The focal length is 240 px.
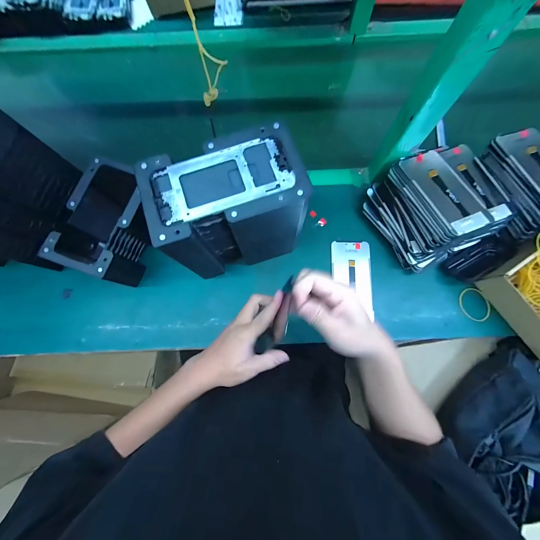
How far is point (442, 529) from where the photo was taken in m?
0.194

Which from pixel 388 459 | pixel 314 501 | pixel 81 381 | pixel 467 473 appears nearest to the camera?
pixel 314 501

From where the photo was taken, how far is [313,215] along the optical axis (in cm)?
48.0

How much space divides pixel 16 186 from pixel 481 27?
61.0cm

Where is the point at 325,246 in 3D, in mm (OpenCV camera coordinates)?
(108, -45, 468)

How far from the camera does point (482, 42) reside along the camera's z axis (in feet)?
0.798

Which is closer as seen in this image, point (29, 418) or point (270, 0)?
point (29, 418)

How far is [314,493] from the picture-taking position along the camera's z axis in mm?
217

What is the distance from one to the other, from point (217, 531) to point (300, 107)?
92.1 cm

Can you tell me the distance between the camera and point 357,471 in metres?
0.233

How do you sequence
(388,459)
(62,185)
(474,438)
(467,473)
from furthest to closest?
(62,185)
(474,438)
(467,473)
(388,459)

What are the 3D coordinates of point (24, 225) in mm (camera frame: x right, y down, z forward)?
(-404, -73, 395)

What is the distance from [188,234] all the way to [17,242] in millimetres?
363

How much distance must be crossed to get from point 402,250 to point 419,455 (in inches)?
11.69

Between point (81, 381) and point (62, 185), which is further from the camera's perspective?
point (81, 381)

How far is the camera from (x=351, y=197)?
1.585 feet

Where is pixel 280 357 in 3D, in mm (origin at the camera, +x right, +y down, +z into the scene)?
(14, 108, 299)

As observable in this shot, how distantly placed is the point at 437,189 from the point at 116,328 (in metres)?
0.602

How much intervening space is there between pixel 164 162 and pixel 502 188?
543 mm

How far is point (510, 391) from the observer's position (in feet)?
1.264

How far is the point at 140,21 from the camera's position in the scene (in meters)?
0.595

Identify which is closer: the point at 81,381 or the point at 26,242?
the point at 26,242

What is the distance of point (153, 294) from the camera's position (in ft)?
1.499
